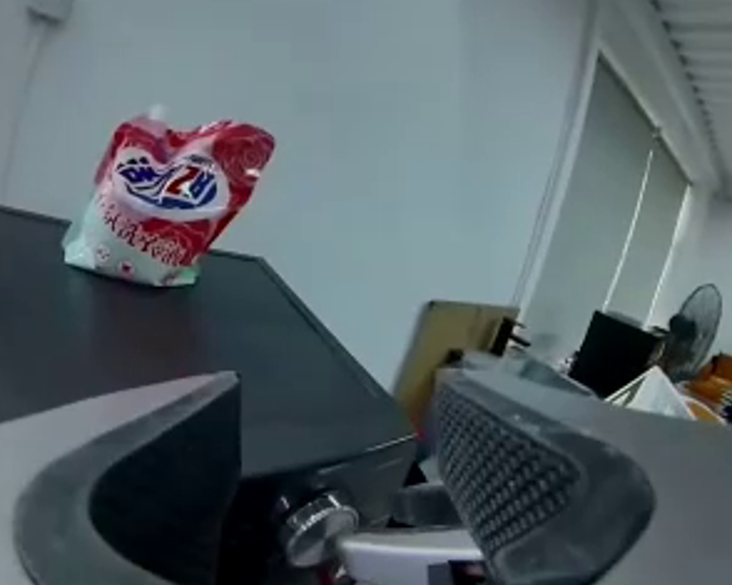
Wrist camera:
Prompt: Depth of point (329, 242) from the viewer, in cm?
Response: 109.1

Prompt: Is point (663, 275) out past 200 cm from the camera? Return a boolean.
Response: True

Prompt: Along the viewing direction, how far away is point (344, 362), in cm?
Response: 43.1

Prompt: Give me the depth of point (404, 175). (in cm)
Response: 114.0

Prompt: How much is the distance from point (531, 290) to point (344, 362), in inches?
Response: 61.6

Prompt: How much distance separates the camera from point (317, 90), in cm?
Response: 88.0

